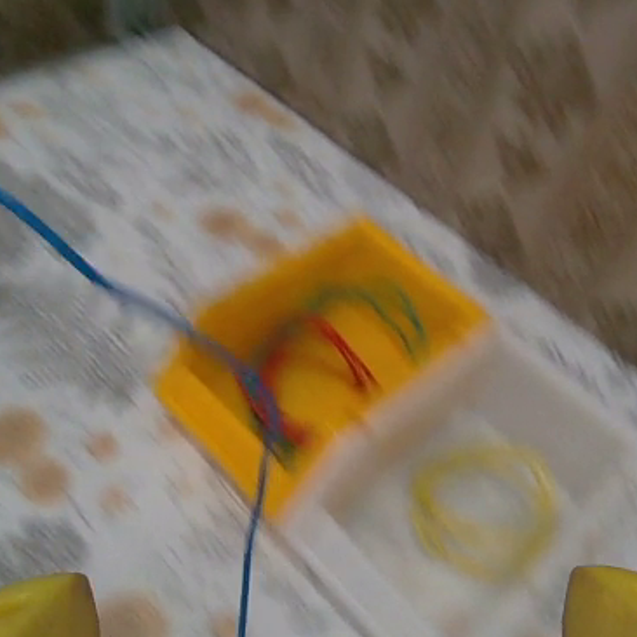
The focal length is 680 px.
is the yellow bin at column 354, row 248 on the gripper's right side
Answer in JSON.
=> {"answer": true}
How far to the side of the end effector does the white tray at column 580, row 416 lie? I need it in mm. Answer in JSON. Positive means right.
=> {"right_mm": 153}
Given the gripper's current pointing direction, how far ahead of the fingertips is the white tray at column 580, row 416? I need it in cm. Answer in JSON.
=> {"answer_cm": 27.4}
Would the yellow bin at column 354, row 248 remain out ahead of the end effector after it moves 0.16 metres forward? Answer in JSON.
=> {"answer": true}
